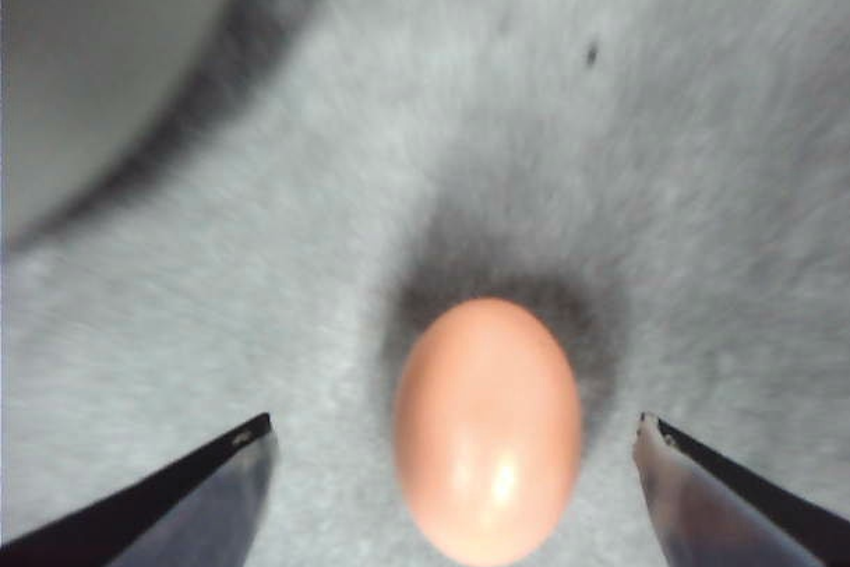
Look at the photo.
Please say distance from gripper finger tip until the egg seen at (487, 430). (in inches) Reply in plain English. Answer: From the fingertips, the distance to the egg seen at (487, 430) comes to 0.3 in.
